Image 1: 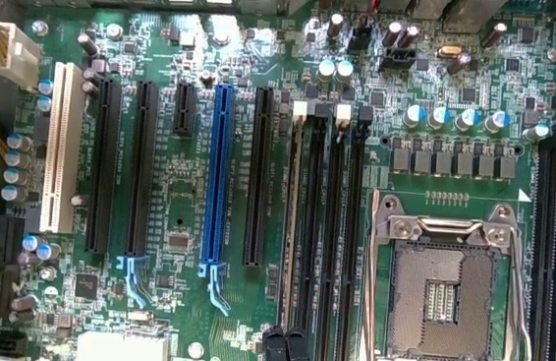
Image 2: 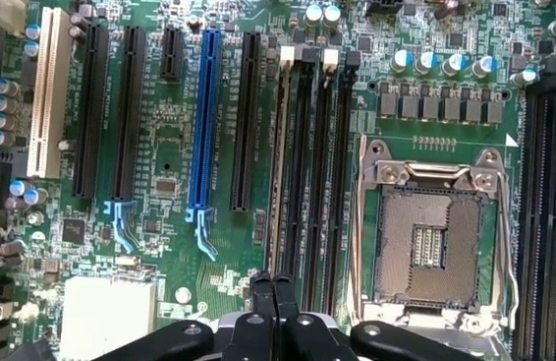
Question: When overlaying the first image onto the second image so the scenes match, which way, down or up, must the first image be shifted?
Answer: Up

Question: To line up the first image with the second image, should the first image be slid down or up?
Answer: Up

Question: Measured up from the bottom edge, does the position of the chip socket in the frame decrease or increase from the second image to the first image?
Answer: Decrease

